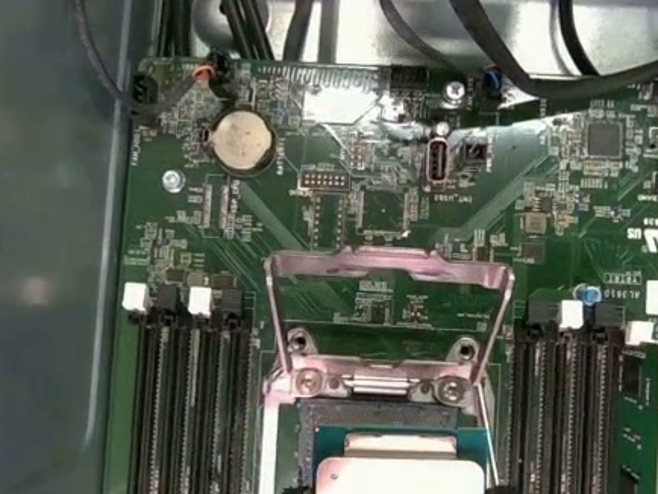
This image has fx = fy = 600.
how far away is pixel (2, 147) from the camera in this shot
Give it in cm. 14.7 centimetres
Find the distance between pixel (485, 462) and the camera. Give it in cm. 15.3 centimetres
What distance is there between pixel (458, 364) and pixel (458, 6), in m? 0.110 metres
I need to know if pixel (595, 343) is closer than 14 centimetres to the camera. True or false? false
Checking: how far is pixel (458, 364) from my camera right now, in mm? 196 millimetres
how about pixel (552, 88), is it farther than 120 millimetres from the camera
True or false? true
